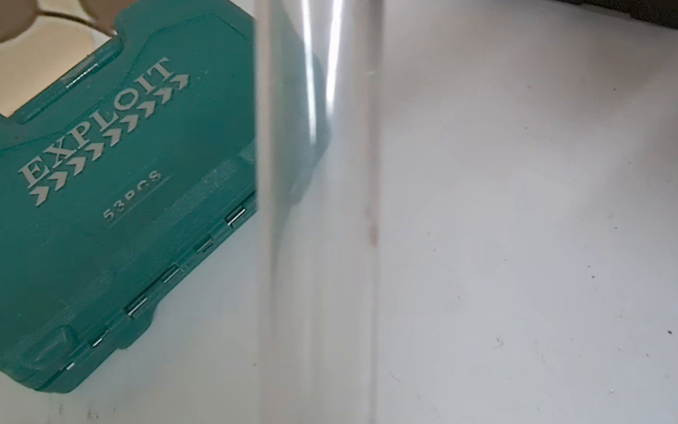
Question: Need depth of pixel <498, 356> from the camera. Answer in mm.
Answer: Around 263 millimetres.

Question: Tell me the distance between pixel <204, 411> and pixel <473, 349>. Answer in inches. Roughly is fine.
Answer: It comes to 6 inches.

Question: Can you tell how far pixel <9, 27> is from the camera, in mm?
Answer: I'd say 402 millimetres.

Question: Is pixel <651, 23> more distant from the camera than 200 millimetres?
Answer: yes

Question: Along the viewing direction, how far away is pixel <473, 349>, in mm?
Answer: 267 millimetres, roughly.

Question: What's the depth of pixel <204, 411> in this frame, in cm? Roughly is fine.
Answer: Roughly 27 centimetres from the viewpoint.

